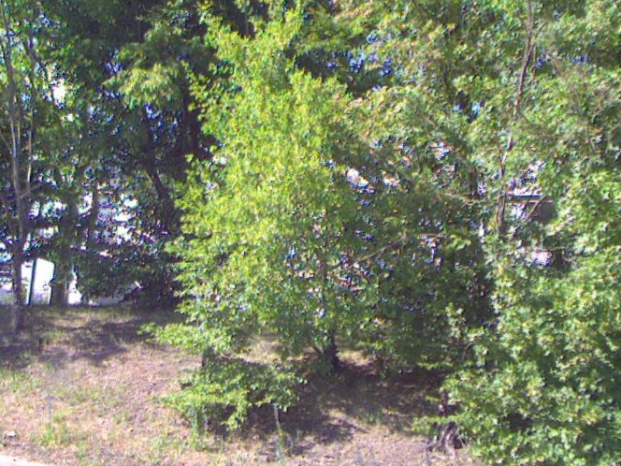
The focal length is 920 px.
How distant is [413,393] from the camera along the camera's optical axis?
12.7m

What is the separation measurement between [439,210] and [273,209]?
6.46 feet

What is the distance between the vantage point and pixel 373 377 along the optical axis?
43.7ft

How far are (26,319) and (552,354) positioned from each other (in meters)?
10.6

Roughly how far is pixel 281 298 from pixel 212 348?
1147mm

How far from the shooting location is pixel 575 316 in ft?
30.2

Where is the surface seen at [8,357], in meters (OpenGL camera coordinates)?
(-5.10, -1.99, -15.06)

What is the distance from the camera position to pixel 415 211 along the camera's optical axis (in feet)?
39.4

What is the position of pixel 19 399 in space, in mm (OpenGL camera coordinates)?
(-4356, -2344, -13247)

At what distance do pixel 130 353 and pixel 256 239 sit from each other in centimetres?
497

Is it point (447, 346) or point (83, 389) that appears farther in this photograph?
point (83, 389)

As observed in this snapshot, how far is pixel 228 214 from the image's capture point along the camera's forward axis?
40.7 ft

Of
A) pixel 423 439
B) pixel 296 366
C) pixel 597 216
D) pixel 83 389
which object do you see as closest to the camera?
pixel 597 216

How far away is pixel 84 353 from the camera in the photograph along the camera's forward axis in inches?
592

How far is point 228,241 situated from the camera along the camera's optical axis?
11.0 m

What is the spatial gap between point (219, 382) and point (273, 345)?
2.61 m

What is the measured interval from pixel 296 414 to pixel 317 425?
17.9 inches

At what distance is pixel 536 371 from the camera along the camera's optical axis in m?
9.41

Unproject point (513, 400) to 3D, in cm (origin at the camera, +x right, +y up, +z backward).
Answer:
(203, -165, -962)

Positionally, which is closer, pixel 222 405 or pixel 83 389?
pixel 222 405

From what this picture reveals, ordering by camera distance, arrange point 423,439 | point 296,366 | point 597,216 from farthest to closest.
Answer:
point 296,366 > point 423,439 > point 597,216

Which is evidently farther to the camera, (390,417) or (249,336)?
(249,336)

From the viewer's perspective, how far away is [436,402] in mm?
12370
